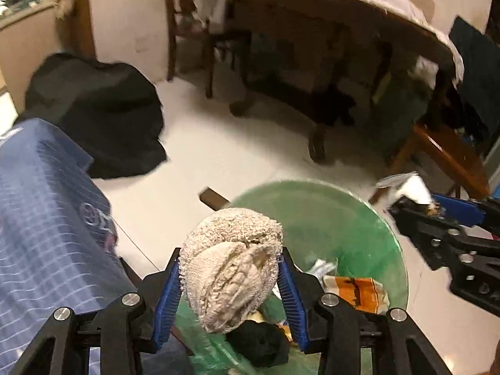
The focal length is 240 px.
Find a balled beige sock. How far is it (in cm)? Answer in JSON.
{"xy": [232, 269], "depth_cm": 8.9}
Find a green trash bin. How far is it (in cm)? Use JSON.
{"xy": [357, 222], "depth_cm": 27.9}
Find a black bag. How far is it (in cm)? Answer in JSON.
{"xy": [95, 121], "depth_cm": 86.1}
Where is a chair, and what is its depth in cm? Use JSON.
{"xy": [189, 3], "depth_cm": 119.6}
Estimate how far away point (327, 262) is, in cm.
32.5
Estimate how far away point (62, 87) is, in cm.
82.7
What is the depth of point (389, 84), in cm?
102.0
